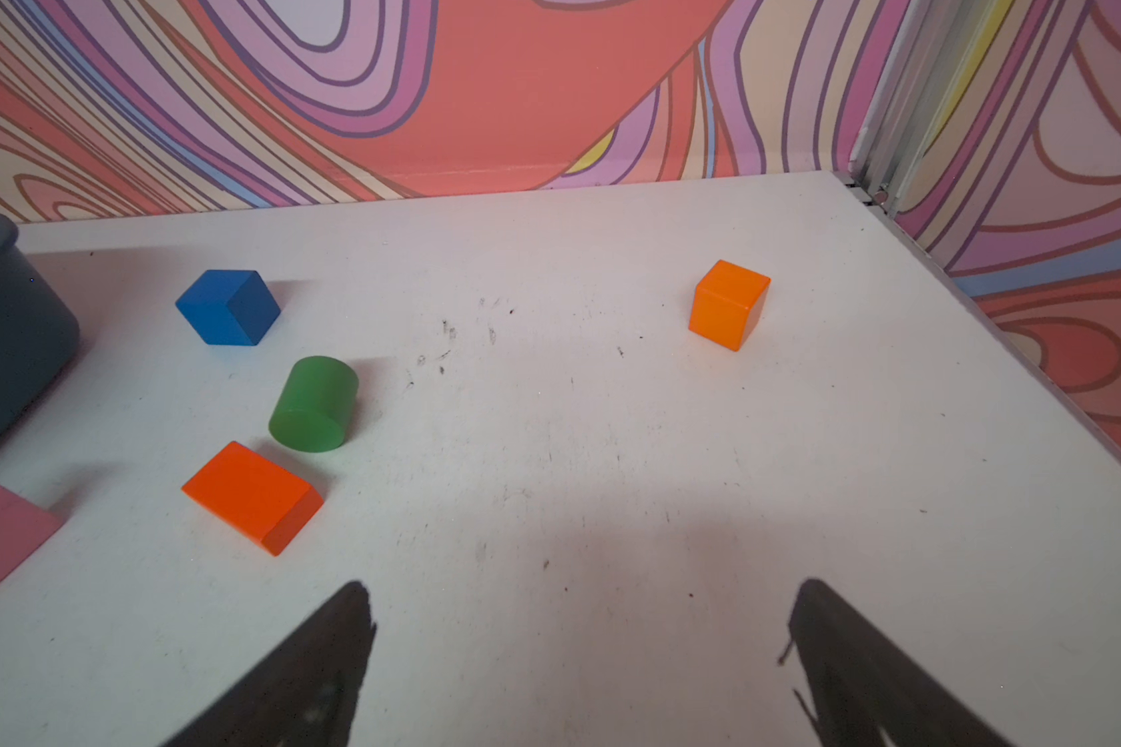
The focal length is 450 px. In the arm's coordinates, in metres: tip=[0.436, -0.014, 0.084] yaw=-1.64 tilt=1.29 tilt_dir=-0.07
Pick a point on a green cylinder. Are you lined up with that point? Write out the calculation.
Green cylinder: at (314, 403)
Where the gripper would land if it went straight down: (584, 699)
Offset right in the image ~ -0.117 m
Offset up in the image ~ 0.092 m
Image right, in the arm's axes = (cos(yaw), sin(yaw)) = (cos(-1.64), sin(-1.64)) = (-0.069, -0.998)
Image up, in the arm's axes = (-sin(yaw), cos(yaw)) = (0.998, -0.069)
Move = offset right * image right + offset up * image up = -0.117 * (-0.069, -0.998) + 0.092 * (0.998, -0.069) = (0.100, 0.110) m
Target = tip + move = (0.436, -0.014) + (0.100, 0.110) = (0.536, 0.096) m
Length of the move = sqrt(0.100**2 + 0.110**2) = 0.149 m
Lined up (within 0.02 m)? 0.149 >= 0.02, so no
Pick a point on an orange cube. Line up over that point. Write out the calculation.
Orange cube: at (727, 303)
Where the gripper would land if it went straight down: (584, 699)
Offset right in the image ~ 0.074 m
Offset up in the image ~ 0.150 m
Image right, in the arm's axes = (cos(yaw), sin(yaw)) = (cos(-1.64), sin(-1.64)) = (-0.069, -0.998)
Image up, in the arm's axes = (-sin(yaw), cos(yaw)) = (0.998, -0.069)
Move = offset right * image right + offset up * image up = 0.074 * (-0.069, -0.998) + 0.150 * (0.998, -0.069) = (0.145, -0.084) m
Target = tip + move = (0.436, -0.014) + (0.145, -0.084) = (0.581, -0.098) m
Length of the move = sqrt(0.145**2 + (-0.084)**2) = 0.168 m
Lined up already (within 0.02 m)? 0.168 >= 0.02, so no
